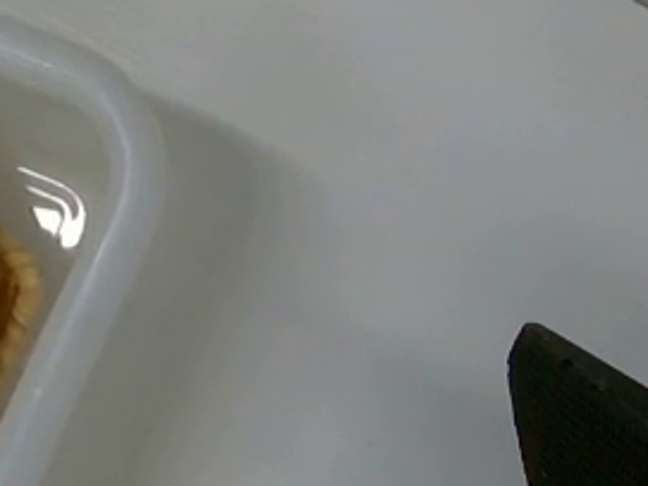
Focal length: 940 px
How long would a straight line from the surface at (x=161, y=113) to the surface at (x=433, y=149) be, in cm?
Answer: 12.5
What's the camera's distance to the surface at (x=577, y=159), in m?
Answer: 0.438
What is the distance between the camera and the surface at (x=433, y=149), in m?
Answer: 0.431
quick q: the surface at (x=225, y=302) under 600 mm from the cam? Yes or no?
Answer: yes
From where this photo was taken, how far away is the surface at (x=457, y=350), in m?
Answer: 0.430
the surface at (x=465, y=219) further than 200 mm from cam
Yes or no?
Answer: yes
